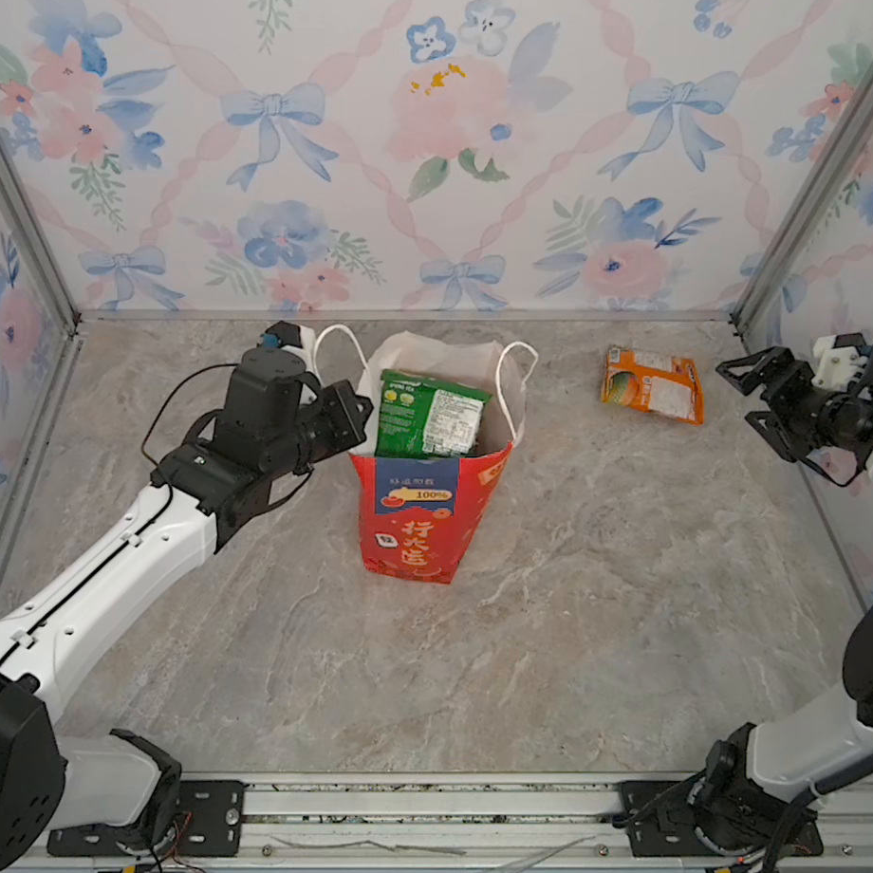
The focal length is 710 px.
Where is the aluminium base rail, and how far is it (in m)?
(320, 847), 0.740 m
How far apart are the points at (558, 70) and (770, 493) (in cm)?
66.3
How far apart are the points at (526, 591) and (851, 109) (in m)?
0.785
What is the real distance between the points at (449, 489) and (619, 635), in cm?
32.0
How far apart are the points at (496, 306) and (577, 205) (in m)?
0.230
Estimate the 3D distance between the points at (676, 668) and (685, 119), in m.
0.733
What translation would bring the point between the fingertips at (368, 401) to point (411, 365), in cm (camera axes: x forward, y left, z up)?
7.9, -5.3, 4.3
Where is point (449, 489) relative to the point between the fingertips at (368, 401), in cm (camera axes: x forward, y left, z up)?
-2.8, -8.8, -9.5
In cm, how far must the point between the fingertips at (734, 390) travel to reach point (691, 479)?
19.3
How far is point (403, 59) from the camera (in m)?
0.932
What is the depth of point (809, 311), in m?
1.116
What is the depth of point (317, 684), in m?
0.845
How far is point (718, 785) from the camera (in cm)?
68.5
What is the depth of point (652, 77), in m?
0.951
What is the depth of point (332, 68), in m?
0.945
